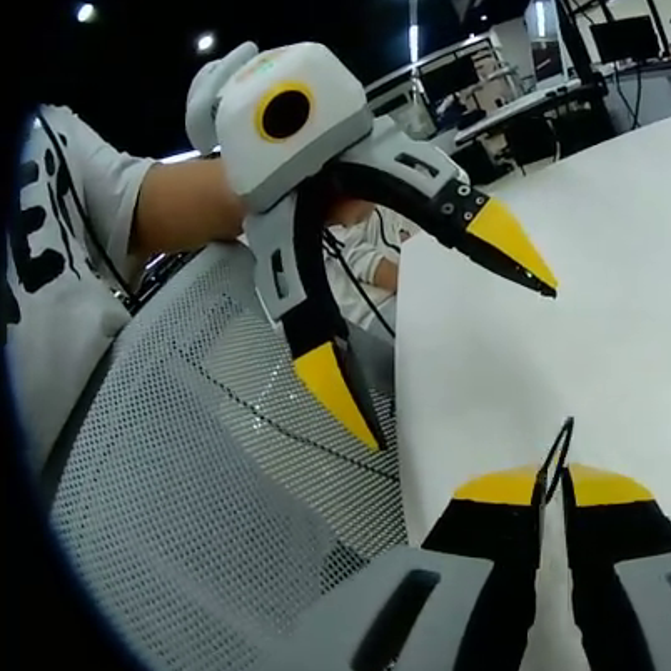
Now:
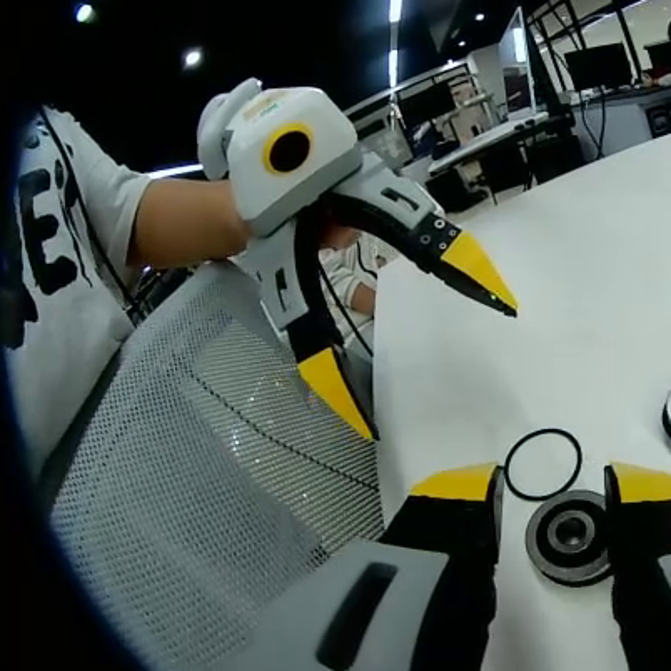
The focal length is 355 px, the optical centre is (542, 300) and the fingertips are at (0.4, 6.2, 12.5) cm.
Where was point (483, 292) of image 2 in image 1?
[516, 269]
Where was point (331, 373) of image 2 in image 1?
[331, 371]
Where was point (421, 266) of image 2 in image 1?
[443, 240]
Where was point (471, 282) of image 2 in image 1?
[502, 258]
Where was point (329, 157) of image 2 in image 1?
[334, 120]
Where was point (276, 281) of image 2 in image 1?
[271, 264]
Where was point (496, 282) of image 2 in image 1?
[532, 257]
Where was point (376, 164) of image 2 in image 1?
[389, 127]
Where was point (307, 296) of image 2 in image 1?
[307, 281]
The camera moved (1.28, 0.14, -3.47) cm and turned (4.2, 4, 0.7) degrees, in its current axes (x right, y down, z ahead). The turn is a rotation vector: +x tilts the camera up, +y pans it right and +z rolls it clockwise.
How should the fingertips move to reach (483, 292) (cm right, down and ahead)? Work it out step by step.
Same point in image 1: (516, 269)
Lens distortion: small
Without the rotation = (516, 269) rotated by (-4.2, -4, -0.7) degrees = (491, 295)
Shift in x = 491 - 483 = 8 px, too small to triangulate
Depth by eye ≈ 17.3 cm
Right of the camera = (x - centre x) · depth / focal length = (483 - 542) · 17.3 / 355 = -2.9 cm
Down from the camera = (y - centre y) · depth / focal length = (292 - 300) · 17.3 / 355 = -0.4 cm
From the fingertips = (right, down, depth) - fingertips = (-2.9, -0.4, 17.3) - (0.4, 6.2, 12.5) = (-3.3, -6.6, 4.8) cm
Is that point where the fingertips would close? no
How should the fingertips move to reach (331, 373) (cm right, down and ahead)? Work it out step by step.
Same point in image 1: (331, 371)
Lens distortion: too large to triangulate
Depth by eye ≈ 13.7 cm
Right of the camera ≈ -9.5 cm
Down from the camera ≈ 3.3 cm
From the fingertips = (right, down, depth) - fingertips = (-9.5, 3.3, 13.7) - (0.4, 6.2, 12.5) = (-9.9, -2.9, 1.2) cm
Is that point where the fingertips would close? no
